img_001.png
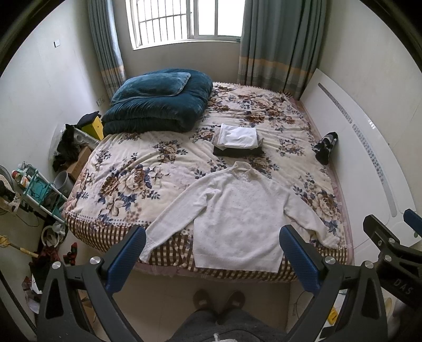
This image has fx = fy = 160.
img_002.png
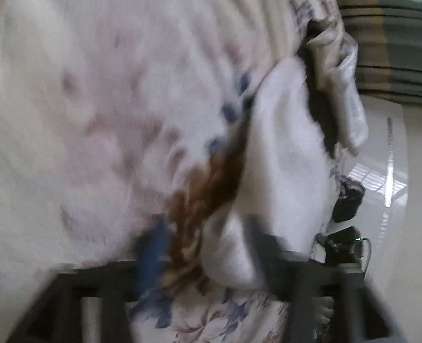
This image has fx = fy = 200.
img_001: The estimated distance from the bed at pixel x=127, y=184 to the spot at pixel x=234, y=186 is 0.60 m.
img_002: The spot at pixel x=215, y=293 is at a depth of 0.20 m.
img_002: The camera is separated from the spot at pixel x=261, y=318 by 0.37 m.
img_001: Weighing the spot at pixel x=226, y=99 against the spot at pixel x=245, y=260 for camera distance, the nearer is the spot at pixel x=245, y=260.
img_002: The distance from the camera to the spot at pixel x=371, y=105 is 1.09 m.
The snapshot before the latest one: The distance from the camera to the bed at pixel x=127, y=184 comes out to 0.83 m.
